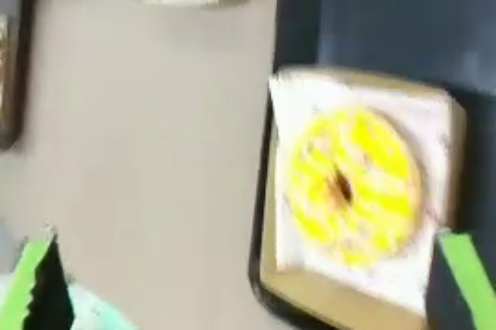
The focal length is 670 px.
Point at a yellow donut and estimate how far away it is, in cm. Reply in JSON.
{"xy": [354, 181], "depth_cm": 37.7}
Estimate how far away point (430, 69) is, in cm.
38.1
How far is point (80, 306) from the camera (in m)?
0.976
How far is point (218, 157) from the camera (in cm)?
53.8
